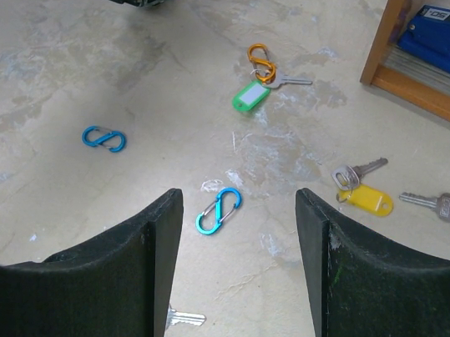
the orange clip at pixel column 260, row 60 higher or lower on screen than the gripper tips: higher
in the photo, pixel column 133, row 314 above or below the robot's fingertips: below
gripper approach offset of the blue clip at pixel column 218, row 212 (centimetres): 7.5
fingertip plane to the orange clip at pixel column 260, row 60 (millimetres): 225
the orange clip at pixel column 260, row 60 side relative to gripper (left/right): right
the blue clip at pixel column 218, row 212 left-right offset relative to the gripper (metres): left: 0.020
